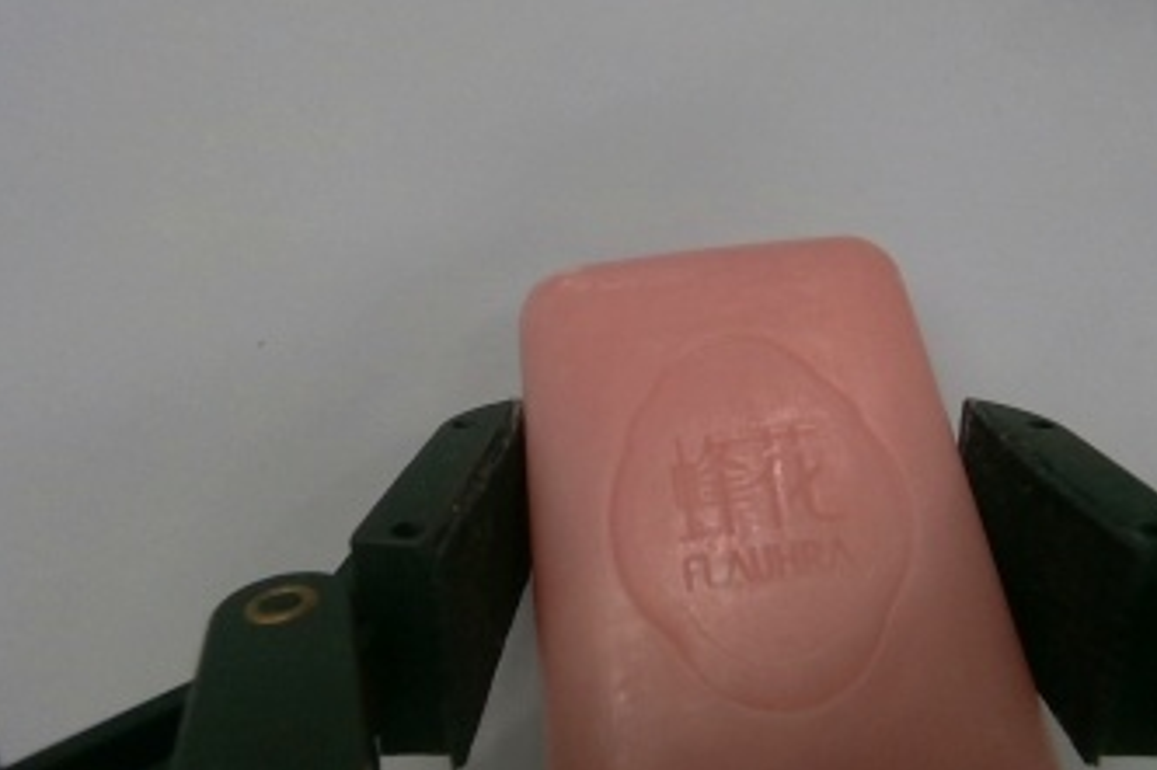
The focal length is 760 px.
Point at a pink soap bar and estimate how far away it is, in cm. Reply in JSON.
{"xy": [789, 684], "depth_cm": 7.0}
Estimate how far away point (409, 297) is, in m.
0.13
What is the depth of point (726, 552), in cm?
7.5
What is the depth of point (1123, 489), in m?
0.07
